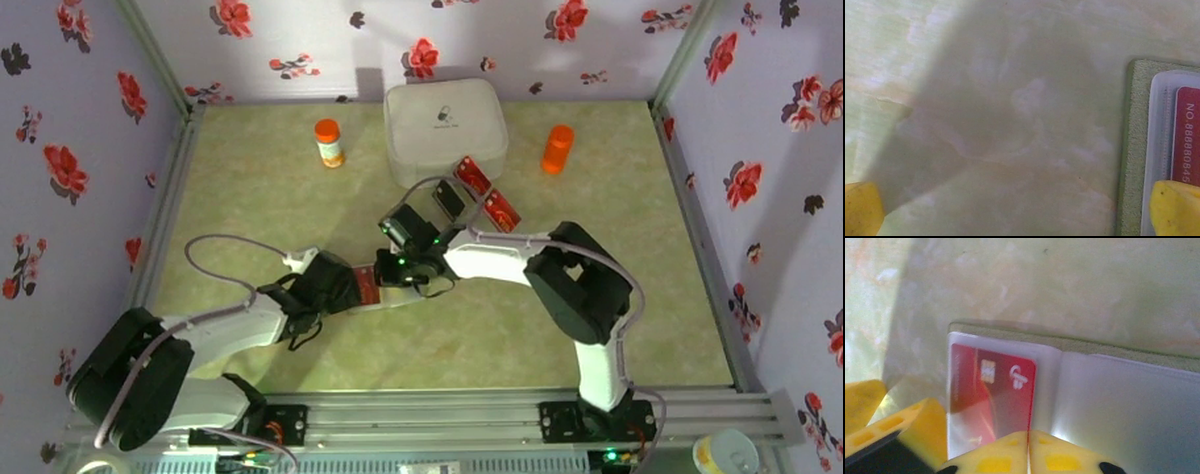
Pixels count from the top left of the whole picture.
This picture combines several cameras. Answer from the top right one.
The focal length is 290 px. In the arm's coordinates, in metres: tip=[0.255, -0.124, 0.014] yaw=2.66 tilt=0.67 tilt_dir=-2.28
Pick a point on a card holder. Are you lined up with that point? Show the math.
Card holder: at (1132, 155)
Where the gripper would land if lowered straight down: (1009, 175)
Offset right in the picture ≈ 0.047 m
Offset up in the picture ≈ 0.008 m
Picture right, in the arm's axes = (cos(yaw), sin(yaw)) = (cos(2.66), sin(2.66)) = (-0.886, 0.463)
Picture up, in the arm's axes = (-sin(yaw), cos(yaw)) = (-0.463, -0.886)
Move = offset right · picture right + offset up · picture up = 0.047 · (-0.886, 0.463) + 0.008 · (-0.463, -0.886) = (-0.045, 0.015) m
New position = tip + move = (0.255, -0.124) + (-0.045, 0.015) = (0.210, -0.109) m
Distance to move = √((-0.045)² + 0.015²) = 0.047 m
Lined up (within 0.02 m)? 0.047 ≥ 0.02, so no
